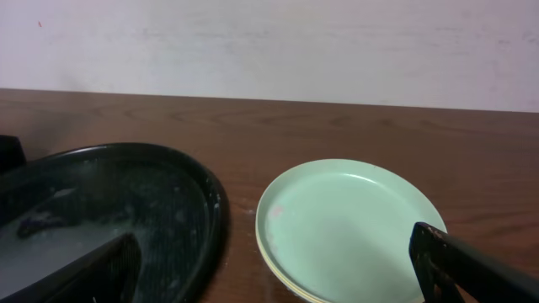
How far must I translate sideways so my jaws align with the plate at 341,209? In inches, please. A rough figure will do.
Right: 3 inches.
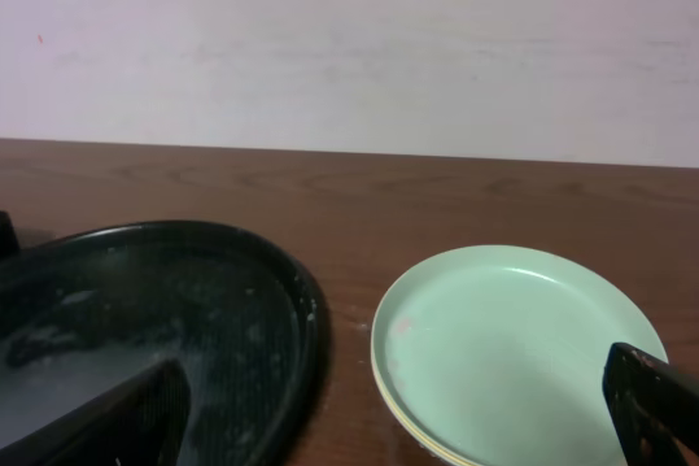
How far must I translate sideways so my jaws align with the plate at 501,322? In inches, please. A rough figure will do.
Right: 3 inches.
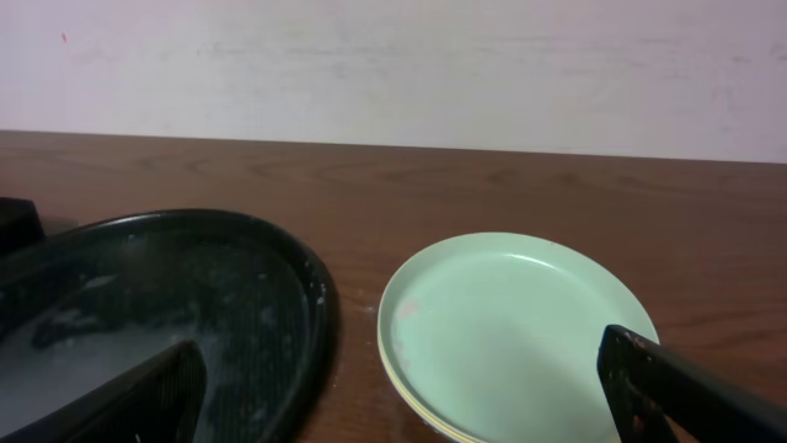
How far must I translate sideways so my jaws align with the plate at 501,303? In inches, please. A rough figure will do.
Right: 3 inches.
